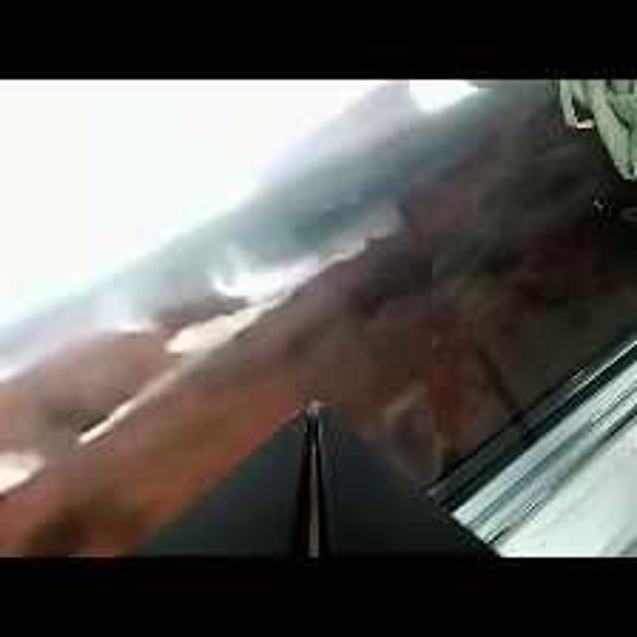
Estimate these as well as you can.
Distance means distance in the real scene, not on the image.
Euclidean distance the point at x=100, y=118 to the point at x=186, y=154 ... 65 mm
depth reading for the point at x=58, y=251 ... 475 mm
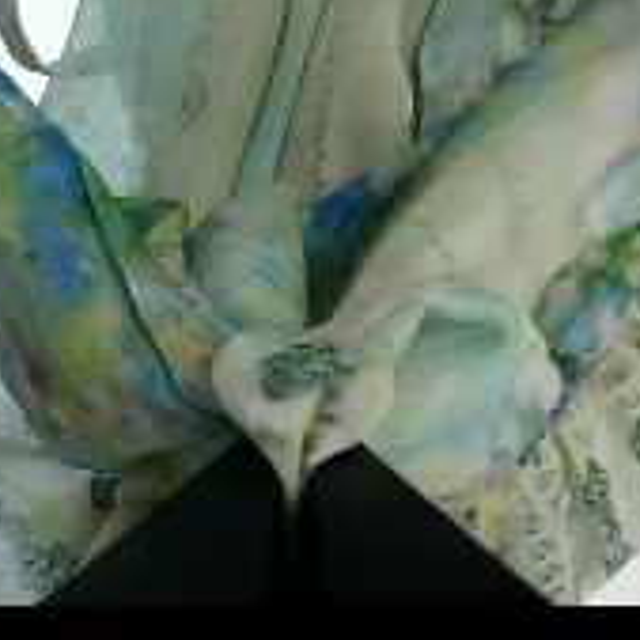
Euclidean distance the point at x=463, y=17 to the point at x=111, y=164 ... 131 mm
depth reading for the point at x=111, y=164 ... 275 mm
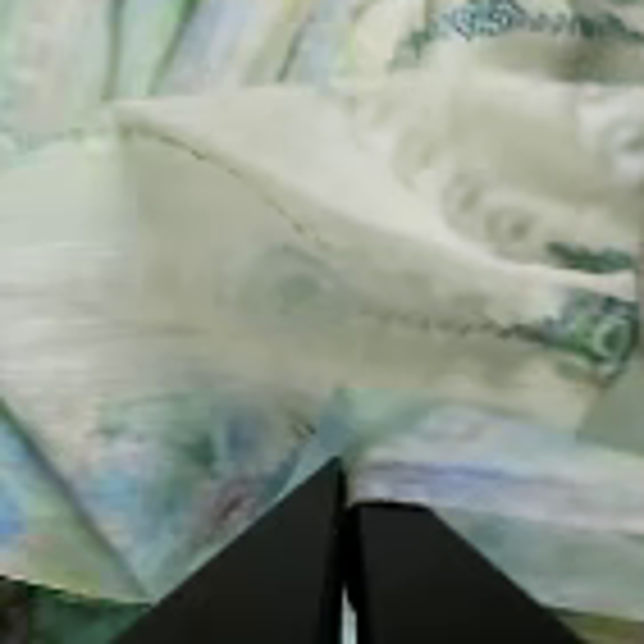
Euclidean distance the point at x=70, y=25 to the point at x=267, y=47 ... 56 mm
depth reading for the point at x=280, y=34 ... 296 mm
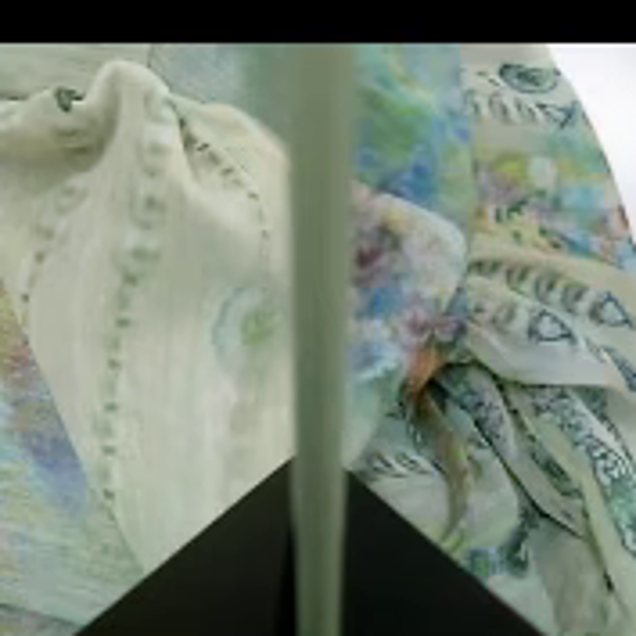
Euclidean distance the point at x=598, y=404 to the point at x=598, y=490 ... 29 mm
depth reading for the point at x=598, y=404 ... 280 mm
